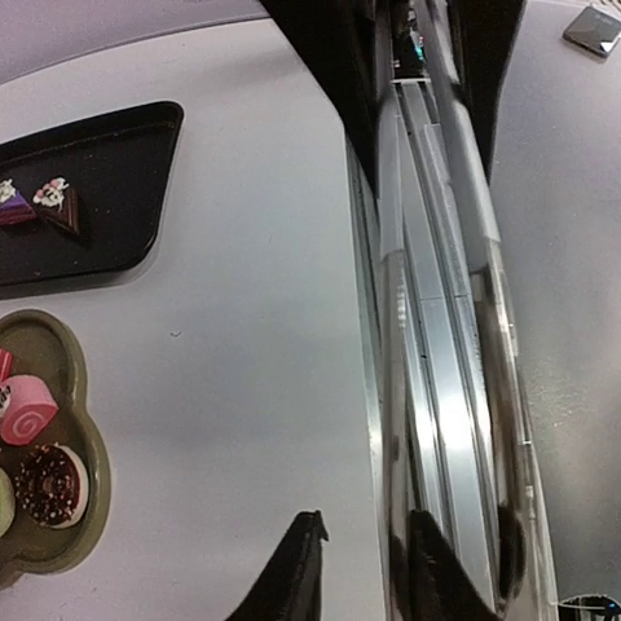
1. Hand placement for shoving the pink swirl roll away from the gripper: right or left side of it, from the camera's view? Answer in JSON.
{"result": "right"}
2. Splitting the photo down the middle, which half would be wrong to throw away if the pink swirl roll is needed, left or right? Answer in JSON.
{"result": "left"}
